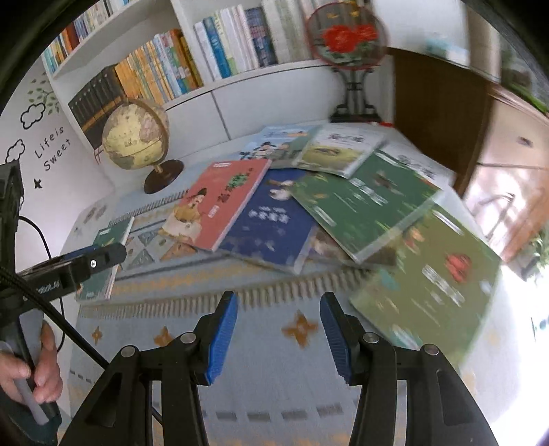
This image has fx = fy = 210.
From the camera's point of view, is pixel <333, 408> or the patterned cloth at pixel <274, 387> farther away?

The patterned cloth at pixel <274, 387>, by depth.

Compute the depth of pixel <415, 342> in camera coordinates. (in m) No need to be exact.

About 0.18 meters from the camera.

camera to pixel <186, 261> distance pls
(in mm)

About 330 millimeters from the camera.

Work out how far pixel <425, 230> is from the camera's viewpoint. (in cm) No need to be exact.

That's 25 centimeters.

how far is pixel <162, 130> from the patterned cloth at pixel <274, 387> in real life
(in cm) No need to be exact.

It comes to 54 centimeters.

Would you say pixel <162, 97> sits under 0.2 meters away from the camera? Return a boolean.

false

